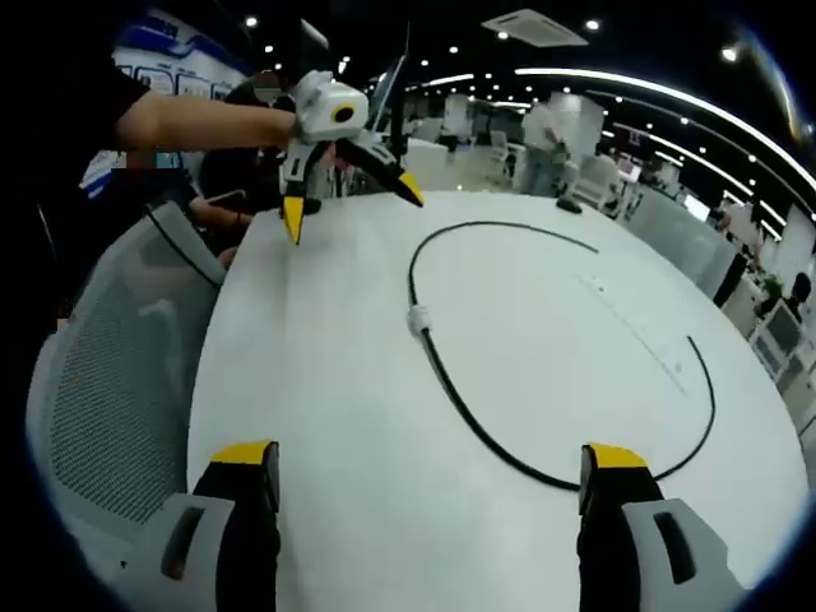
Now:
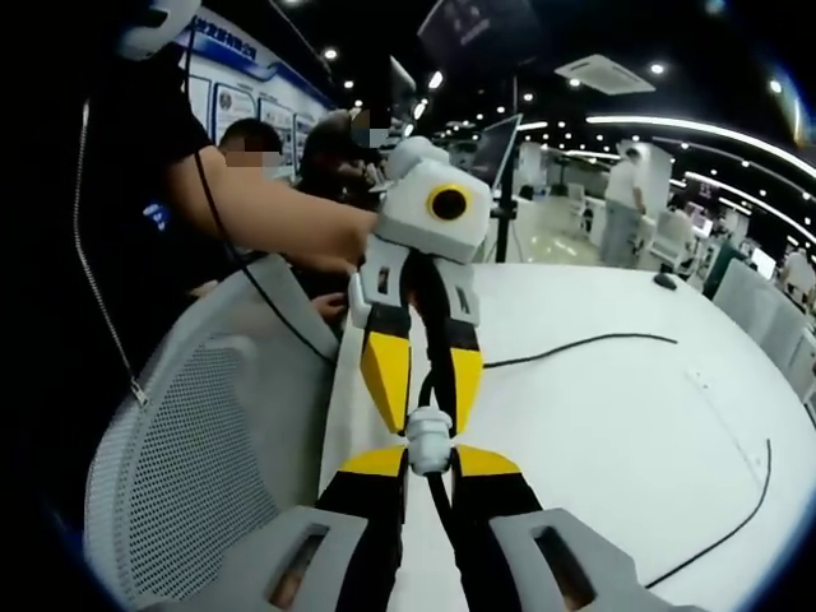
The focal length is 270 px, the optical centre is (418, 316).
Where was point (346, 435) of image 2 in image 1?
[227, 333]
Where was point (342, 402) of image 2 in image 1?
[228, 310]
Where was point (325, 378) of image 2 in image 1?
[219, 298]
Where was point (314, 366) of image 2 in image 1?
[209, 288]
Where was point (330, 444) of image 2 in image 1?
[215, 342]
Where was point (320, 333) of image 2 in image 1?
[216, 262]
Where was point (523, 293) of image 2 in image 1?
[405, 214]
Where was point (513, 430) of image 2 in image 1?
[368, 313]
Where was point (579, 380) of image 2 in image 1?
[446, 274]
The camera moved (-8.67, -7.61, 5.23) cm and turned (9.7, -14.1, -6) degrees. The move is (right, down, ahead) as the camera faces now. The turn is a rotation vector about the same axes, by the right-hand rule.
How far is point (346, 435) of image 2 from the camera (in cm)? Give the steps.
Match in image 1: (227, 333)
Lens distortion: too large to triangulate
Estimated depth: about 26.0 cm
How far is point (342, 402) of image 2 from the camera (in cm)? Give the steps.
Match in image 1: (228, 310)
Lens distortion: too large to triangulate
Estimated depth: about 29.9 cm
